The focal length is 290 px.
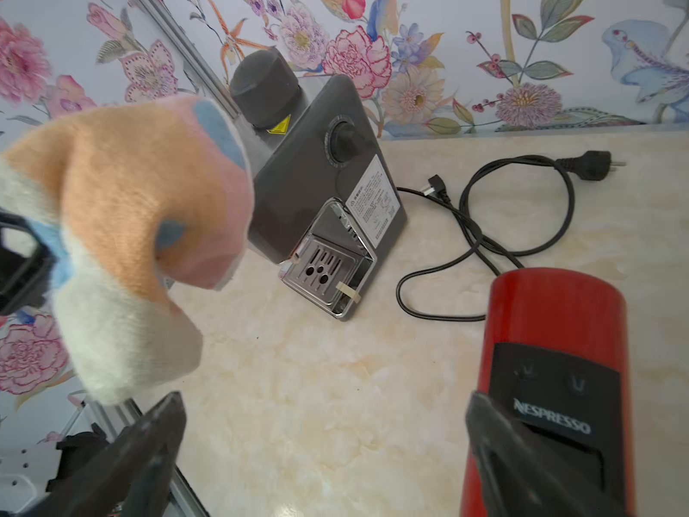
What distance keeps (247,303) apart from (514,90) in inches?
23.61

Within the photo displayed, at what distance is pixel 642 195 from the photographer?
39.0 cm

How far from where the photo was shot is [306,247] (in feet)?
1.786

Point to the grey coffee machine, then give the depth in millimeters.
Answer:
(324, 179), 332 millimeters

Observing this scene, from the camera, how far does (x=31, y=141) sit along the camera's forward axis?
0.100 m

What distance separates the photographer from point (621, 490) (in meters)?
0.151

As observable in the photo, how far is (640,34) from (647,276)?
0.909ft

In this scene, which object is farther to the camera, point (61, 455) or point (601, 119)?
point (601, 119)

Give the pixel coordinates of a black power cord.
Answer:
[476, 235]

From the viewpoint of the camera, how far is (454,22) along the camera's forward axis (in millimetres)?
433

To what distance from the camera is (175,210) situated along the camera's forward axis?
11.7 centimetres

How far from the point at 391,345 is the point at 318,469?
0.182m

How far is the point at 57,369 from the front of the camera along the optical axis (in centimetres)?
63.0

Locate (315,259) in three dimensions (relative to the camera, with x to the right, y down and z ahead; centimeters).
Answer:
(-5.5, 0.1, 52.2)

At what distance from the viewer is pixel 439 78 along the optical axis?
51.3 cm

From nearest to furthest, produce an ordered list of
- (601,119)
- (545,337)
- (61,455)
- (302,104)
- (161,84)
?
(545,337), (302,104), (61,455), (601,119), (161,84)

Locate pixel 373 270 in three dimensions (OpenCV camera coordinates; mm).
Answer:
(46, 18, 479)

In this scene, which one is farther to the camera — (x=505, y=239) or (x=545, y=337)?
(x=505, y=239)

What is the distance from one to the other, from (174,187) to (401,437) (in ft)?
1.232
